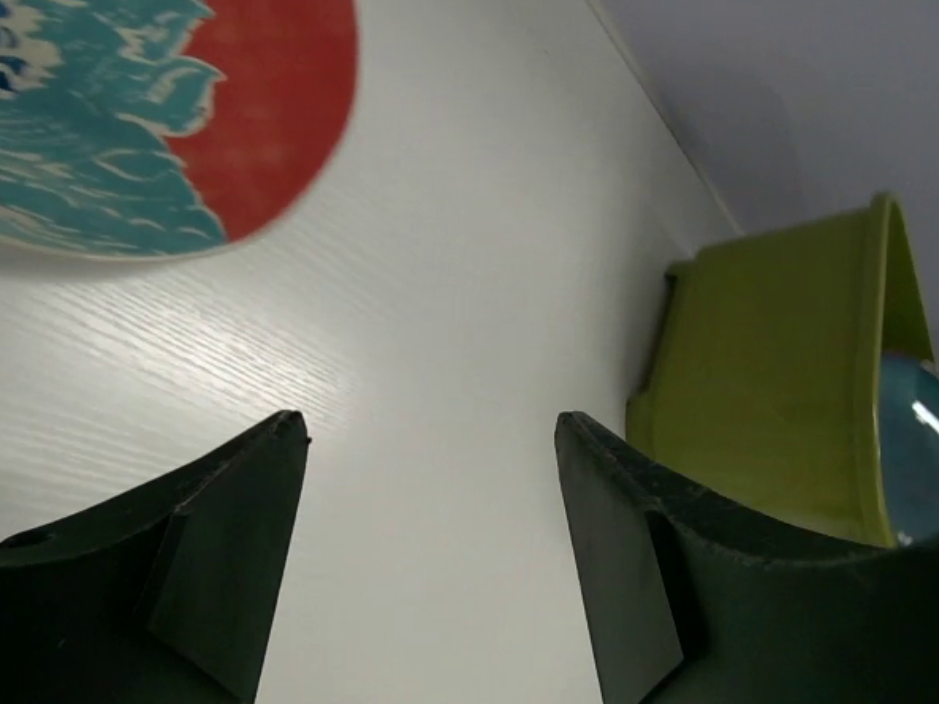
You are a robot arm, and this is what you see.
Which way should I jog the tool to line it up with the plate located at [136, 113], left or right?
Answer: left
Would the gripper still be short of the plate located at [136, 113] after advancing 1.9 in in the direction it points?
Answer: yes
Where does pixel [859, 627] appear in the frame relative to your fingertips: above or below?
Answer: below
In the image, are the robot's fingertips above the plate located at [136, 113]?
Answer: no
